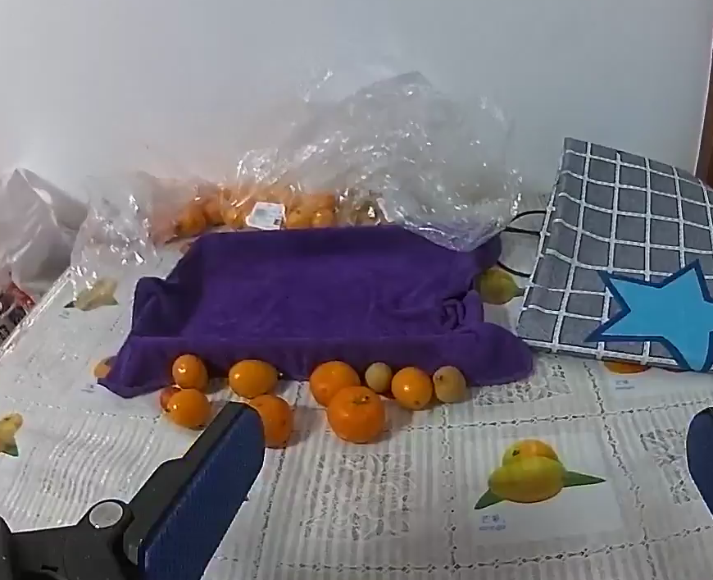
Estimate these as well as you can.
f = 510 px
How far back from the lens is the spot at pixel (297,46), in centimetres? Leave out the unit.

63.2

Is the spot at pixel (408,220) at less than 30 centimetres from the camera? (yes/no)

No.

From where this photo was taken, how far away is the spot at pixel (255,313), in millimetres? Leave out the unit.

516

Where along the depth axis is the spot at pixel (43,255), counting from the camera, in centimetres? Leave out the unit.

73.5

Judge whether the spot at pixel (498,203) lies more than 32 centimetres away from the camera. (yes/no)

Yes.

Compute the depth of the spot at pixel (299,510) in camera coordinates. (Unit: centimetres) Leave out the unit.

32.1

